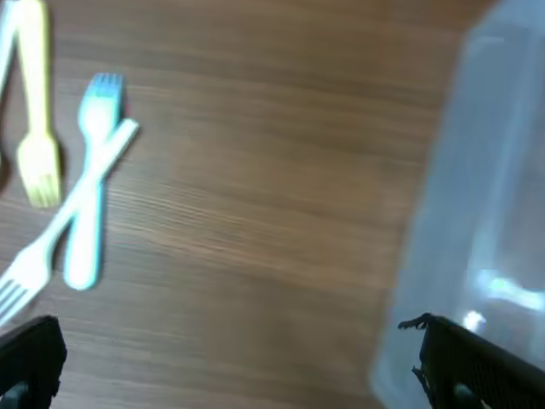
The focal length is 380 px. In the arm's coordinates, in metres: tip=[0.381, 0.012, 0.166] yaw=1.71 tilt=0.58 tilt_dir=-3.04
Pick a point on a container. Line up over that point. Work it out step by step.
Container: at (523, 189)
Spot straight below the gripper: (236, 279)
Error right in the image ≈ 0.214 m
Error up in the image ≈ 0.068 m
Image right, in the arm's axes = (cos(yaw), sin(yaw)) = (cos(1.71), sin(1.71)) = (-0.139, 0.990)
Image up, in the arm's axes = (-sin(yaw), cos(yaw)) = (-0.990, -0.139)
Move = error right × image right + error up × image up = 0.214 × (-0.139, 0.990) + 0.068 × (-0.990, -0.139) = (-0.097, 0.202) m
New position = tip + move = (0.381, 0.012) + (-0.097, 0.202) = (0.284, 0.214) m
Length of the move = √((-0.097)² + 0.202²) = 0.224 m
Lined up before moving (within 0.02 m)? 0.224 ≥ 0.02, so no
